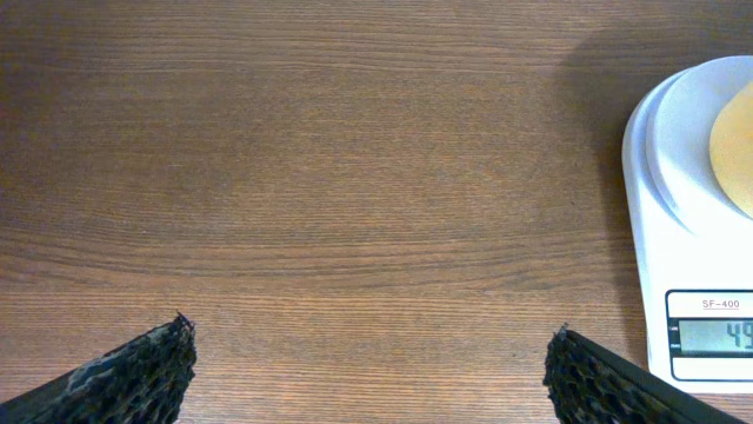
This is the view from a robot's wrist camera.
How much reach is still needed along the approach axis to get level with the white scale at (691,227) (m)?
0.142 m

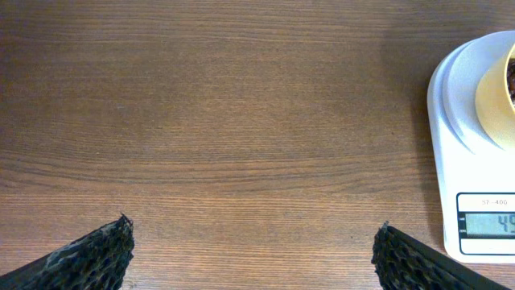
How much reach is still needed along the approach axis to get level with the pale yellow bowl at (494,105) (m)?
0.141 m

